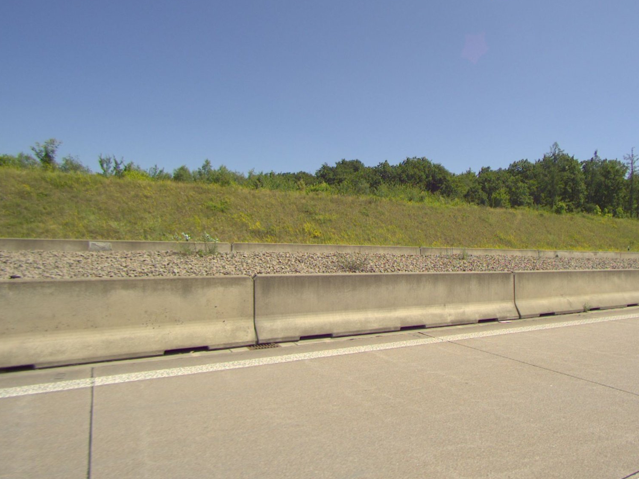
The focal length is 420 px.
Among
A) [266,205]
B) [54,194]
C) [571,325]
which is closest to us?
[571,325]

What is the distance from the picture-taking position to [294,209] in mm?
37148

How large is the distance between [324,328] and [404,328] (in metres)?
1.59

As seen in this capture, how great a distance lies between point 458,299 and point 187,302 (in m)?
5.29

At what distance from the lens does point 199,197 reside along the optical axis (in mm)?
34539

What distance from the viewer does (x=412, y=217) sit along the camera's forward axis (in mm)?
42725

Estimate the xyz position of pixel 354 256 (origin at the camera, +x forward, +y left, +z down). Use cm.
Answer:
(983, -84, 38)

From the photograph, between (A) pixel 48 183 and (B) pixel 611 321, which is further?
(A) pixel 48 183

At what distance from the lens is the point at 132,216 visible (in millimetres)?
30108

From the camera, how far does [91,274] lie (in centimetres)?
691

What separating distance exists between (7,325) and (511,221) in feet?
172

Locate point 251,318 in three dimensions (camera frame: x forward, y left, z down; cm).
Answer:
(664, 105, 119)

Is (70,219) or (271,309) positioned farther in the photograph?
(70,219)

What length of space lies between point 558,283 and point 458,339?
16.4 feet

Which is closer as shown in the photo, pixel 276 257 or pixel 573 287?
pixel 276 257

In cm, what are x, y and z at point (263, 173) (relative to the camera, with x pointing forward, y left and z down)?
(6825, 881, -1011)

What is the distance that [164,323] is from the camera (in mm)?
6063

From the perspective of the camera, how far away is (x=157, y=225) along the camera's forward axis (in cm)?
3017

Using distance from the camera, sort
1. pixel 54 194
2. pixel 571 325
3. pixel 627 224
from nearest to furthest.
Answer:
pixel 571 325, pixel 54 194, pixel 627 224

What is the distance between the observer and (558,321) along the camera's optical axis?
8.34 m

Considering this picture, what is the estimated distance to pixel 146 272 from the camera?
7290 millimetres

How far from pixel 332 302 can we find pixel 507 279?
175 inches

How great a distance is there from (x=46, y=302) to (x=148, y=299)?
114 centimetres
